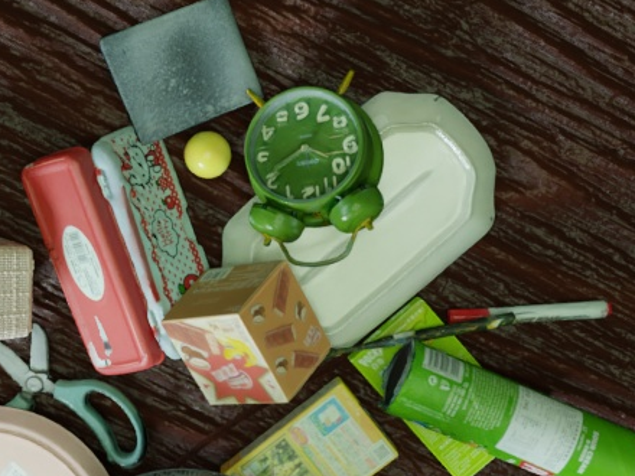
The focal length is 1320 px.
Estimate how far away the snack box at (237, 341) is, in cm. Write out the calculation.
Opposite edges: (211, 270), (284, 404)
Actual span across the view ≈ 12.9 cm
Span in the image = √((284 - 211)² + (404 - 270)²) = 153 px
Depth = focal length · actual span / span in the image = 1320 · 12.9 / 153 = 111.3 cm
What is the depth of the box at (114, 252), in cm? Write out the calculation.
Opposite edges: (78, 147), (158, 365)
Actual span across the view ≈ 20.3 cm
Span in the image = √((158 - 78)² + (365 - 147)²) = 232 px
Depth = focal length · actual span / span in the image = 1320 · 20.3 / 232 = 115.5 cm
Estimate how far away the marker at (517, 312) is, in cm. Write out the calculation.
Opposite edges: (446, 318), (610, 308)
Actual span across the view ≈ 14.7 cm
Span in the image = √((610 - 446)² + (318 - 308)²) = 164 px
Depth = focal length · actual span / span in the image = 1320 · 14.7 / 164 = 118.3 cm
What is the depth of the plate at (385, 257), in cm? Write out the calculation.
Opposite edges: (227, 264), (431, 94)
Actual span across the view ≈ 23.2 cm
Span in the image = √((431 - 227)² + (264 - 94)²) = 266 px
Depth = focal length · actual span / span in the image = 1320 · 23.2 / 266 = 115.1 cm
